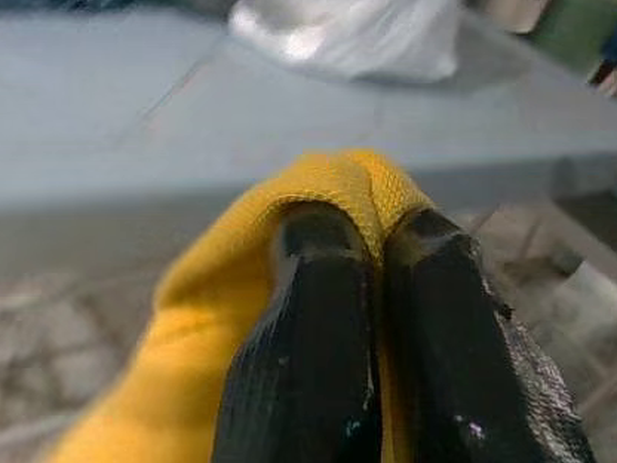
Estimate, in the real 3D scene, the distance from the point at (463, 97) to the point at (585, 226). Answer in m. 0.702
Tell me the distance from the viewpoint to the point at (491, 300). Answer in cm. 6.9
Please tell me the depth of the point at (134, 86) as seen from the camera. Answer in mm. 315
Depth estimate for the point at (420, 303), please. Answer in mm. 68
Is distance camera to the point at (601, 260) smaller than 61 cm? No
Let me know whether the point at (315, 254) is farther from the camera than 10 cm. No
